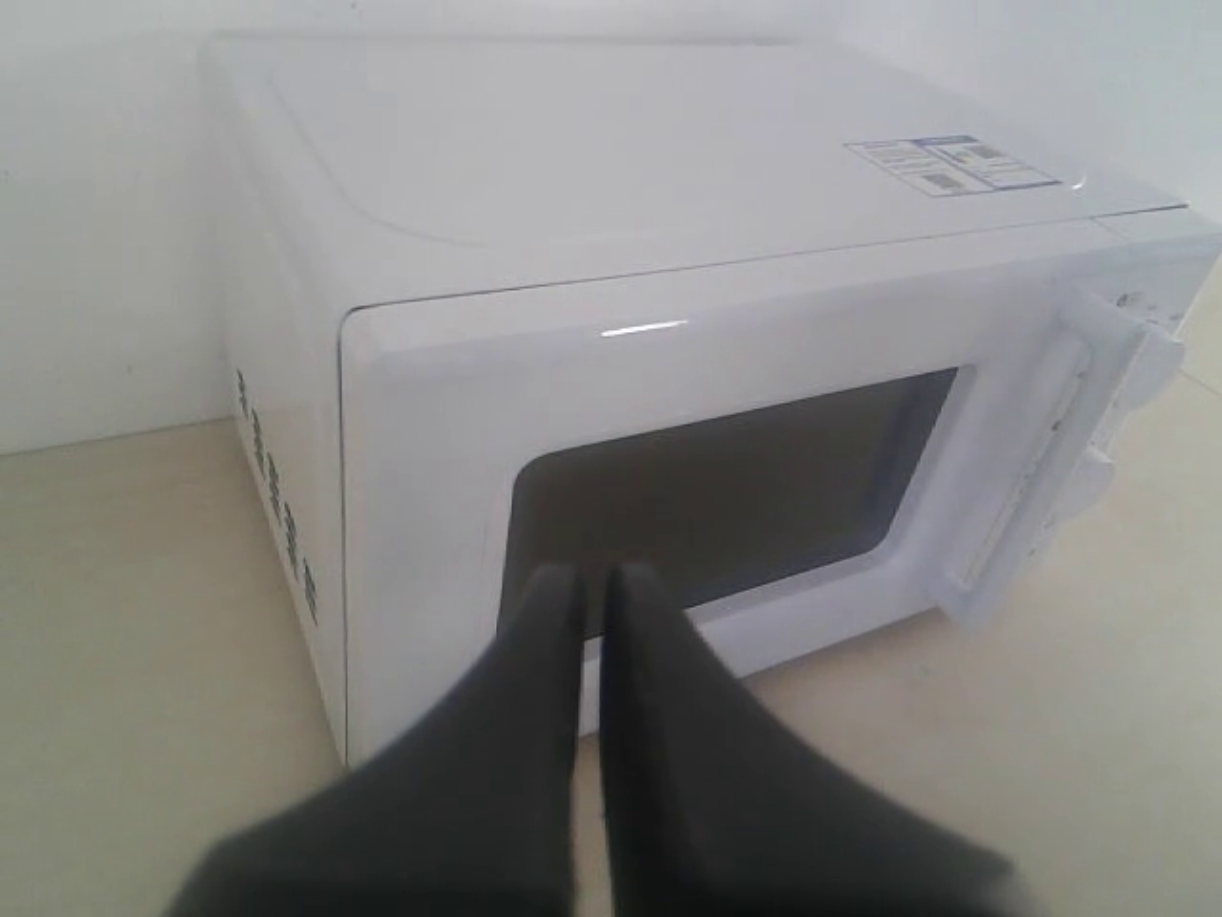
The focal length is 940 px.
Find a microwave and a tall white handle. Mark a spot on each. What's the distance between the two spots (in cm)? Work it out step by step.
Microwave: pixel (757, 319), depth ≈ 32.4 cm
Tall white handle: pixel (1114, 335), depth ≈ 38.5 cm
Offset in the image plane ≈ 15.4 cm
Depth offset = 38.5 - 32.4 = 6.1 cm
Total distance = sqrt(offset in the image plane^2 + depth offset^2) = sqrt(15.4^2 + 6.1^2) = 16.6 cm
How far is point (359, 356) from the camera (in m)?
0.28
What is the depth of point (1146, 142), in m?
0.86
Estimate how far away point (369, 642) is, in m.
0.34
